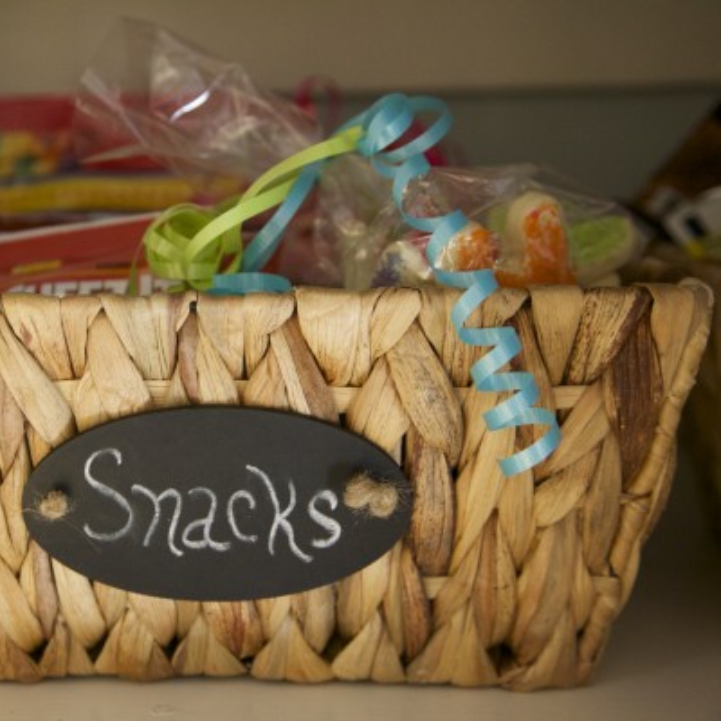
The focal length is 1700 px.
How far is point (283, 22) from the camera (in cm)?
74.5
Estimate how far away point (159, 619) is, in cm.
52.0
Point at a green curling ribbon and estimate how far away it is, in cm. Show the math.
Pixel: (219, 228)
Endpoints: (157, 276), (359, 130)
Size in pixels = sqrt((359 - 157)**2 + (276 - 130)**2) = 249 px
Real size ~ 8.1 cm
Depth = focal length * real size / size in pixels = 1700 * 8.1 / 249 = 55.3 cm
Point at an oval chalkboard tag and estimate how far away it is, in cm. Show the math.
Pixel: (215, 503)
Endpoints: (24, 503), (410, 503)
Size in pixels = 410 - 24 = 386 px
Real size ~ 11.3 cm
Depth = focal length * real size / size in pixels = 1700 * 11.3 / 386 = 49.8 cm
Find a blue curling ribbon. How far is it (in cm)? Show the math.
Pixel: (471, 282)
Endpoints: (384, 98), (539, 462)
Size in pixels = sqrt((539 - 384)**2 + (462 - 98)**2) = 396 px
Real size ~ 11.3 cm
Depth = focal length * real size / size in pixels = 1700 * 11.3 / 396 = 48.5 cm
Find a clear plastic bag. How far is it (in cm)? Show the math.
Pixel: (498, 229)
Endpoints: (339, 233), (642, 229)
Size in pixels = sqrt((642 - 339)**2 + (233 - 229)**2) = 303 px
Real size ~ 10.0 cm
Depth = focal length * real size / size in pixels = 1700 * 10.0 / 303 = 56.1 cm
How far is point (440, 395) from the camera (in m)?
0.490
